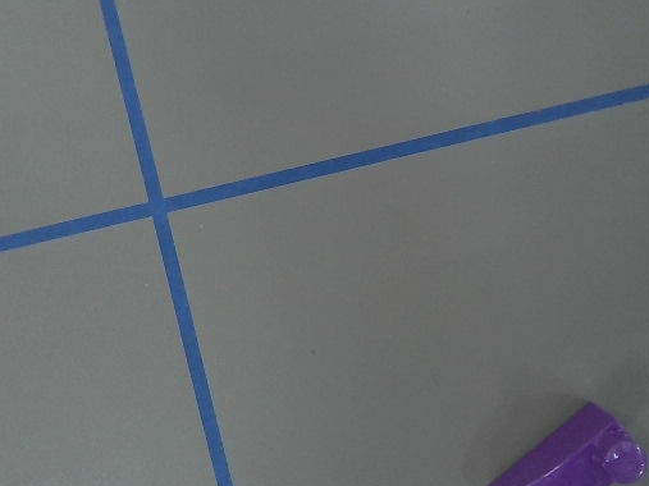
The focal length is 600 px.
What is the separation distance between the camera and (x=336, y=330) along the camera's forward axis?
15.92 inches

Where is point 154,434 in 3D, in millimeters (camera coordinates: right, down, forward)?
(-114, 128, 405)

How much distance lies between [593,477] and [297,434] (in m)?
0.190

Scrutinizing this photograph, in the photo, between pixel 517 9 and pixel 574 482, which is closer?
pixel 574 482

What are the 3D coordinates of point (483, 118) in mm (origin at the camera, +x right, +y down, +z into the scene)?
(108, -85, 402)

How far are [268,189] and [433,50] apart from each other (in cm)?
14.7

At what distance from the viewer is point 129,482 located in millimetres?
405

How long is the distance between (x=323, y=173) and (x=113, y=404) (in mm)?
209

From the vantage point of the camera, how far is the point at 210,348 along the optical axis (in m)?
0.404

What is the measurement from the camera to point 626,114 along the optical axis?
1.321 ft

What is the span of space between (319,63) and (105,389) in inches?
10.30

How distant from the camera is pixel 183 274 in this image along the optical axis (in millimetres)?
403

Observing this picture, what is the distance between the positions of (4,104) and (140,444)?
245mm

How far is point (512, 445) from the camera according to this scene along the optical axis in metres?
0.407

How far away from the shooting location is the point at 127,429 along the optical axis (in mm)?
404

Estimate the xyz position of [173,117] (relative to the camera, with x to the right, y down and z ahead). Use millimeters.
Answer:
(-101, -85, 400)

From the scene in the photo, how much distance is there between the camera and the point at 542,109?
40.2cm

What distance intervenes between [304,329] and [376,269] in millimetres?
64

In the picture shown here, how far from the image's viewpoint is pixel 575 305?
0.405 metres

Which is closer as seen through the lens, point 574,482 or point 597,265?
point 574,482
